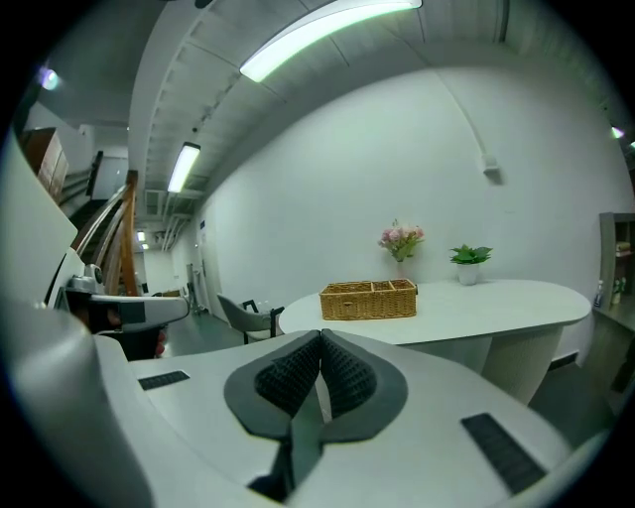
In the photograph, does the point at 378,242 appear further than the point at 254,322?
No

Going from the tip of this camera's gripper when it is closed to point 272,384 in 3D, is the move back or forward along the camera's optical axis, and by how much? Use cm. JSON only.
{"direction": "back", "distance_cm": 4.8}

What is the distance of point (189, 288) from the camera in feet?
10.220

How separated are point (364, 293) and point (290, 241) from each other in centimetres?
94.9

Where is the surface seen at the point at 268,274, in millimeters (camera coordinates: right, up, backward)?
(-536, -188, -1493)

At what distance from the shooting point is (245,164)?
163.9 centimetres

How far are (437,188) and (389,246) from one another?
0.453 metres

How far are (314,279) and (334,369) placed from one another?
1101 millimetres

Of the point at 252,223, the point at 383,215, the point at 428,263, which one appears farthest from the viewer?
the point at 252,223

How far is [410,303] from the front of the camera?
1.403 feet

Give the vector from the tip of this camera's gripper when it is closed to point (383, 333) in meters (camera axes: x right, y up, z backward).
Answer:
(0.180, -0.161, -0.263)

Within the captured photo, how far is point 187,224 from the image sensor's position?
3.573 m

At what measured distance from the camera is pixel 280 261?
137.7 centimetres

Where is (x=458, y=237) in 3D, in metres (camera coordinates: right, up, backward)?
(0.749, 0.101, -0.642)

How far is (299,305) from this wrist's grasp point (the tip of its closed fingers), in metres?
0.623

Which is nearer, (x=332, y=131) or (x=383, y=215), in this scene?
(x=383, y=215)

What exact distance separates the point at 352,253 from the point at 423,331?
27.24 inches

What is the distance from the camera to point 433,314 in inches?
15.95

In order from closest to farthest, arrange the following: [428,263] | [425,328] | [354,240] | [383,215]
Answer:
[425,328] → [428,263] → [383,215] → [354,240]

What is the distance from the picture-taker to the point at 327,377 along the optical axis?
9.2 cm

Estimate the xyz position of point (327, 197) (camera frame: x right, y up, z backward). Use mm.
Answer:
(54, 424, -1051)

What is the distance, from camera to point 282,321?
1.752ft

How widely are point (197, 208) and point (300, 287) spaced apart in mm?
3430

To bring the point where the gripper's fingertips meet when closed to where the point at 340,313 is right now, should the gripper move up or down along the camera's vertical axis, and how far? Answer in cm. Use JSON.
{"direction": "down", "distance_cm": 14.1}

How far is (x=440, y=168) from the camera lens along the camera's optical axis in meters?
0.650

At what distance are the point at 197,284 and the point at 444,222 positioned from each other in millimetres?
4659

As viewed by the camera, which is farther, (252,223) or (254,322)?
(252,223)
